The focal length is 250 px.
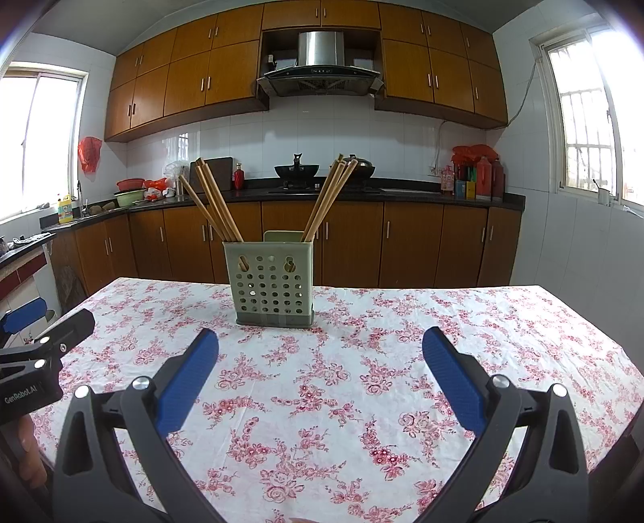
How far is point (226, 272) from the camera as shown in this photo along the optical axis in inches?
62.49

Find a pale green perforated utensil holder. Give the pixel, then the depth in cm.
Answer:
(275, 280), 35.3 cm

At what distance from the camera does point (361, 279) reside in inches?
62.72

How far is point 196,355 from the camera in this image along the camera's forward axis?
8.7 cm

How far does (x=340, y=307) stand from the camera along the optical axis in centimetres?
44.3

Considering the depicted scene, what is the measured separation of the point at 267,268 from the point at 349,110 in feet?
6.19

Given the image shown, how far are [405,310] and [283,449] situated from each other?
12.93 inches

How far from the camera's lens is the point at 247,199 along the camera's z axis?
1428 mm

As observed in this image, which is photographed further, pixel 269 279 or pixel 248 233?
pixel 248 233

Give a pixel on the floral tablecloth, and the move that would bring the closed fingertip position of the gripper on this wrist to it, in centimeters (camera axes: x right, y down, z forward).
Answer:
(354, 362), offset (4.3, 9.4, 17.4)

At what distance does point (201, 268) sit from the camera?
1.58 m

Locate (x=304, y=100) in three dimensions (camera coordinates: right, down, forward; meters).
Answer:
(-0.133, -1.324, 1.706)

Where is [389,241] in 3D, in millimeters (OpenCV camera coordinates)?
(425, -128, 1501)

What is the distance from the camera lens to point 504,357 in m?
0.28

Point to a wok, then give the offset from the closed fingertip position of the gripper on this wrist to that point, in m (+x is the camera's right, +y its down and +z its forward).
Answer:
(296,171), offset (-0.161, -0.625, 1.394)

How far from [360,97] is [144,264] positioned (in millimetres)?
2193

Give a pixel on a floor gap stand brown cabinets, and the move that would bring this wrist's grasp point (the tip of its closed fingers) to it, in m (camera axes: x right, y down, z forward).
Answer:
[403,241], offset (0.515, -0.166, 1.370)

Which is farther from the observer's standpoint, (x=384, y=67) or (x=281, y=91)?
(x=281, y=91)

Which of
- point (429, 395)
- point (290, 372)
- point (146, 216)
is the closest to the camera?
point (429, 395)

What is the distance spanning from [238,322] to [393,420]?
281 millimetres

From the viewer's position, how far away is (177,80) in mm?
1294
